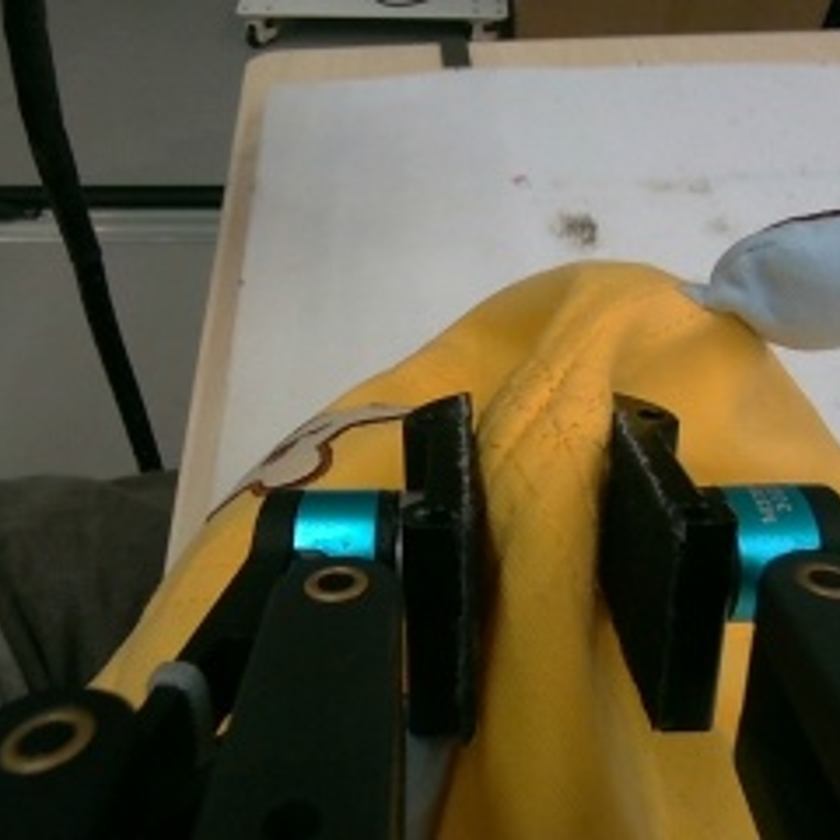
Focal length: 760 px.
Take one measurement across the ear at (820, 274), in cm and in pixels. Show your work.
Real size ≈ 1.7 cm
Endpoints: (820, 215), (820, 348)
Apparent size = 348 − 215 = 133 px
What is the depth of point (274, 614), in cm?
6.4
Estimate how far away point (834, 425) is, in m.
0.308
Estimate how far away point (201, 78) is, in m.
1.791
